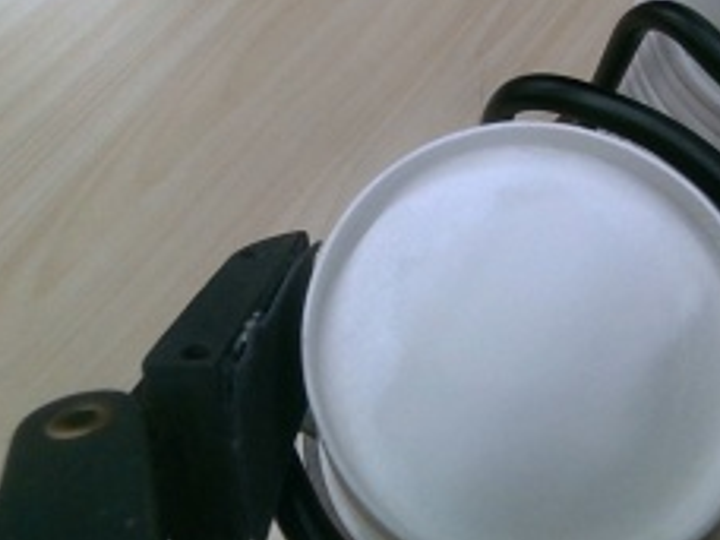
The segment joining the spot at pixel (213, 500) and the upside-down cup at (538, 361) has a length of 3.8 cm.
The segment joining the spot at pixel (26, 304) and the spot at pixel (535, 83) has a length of 20.4 cm.
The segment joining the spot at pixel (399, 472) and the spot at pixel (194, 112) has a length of 21.8 cm.
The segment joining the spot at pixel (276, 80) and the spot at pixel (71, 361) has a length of 12.5 cm.
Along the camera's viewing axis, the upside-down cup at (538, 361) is 7.8 cm out.
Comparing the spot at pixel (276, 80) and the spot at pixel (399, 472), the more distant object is the spot at pixel (276, 80).
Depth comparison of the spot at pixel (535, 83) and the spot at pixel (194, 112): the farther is the spot at pixel (194, 112).
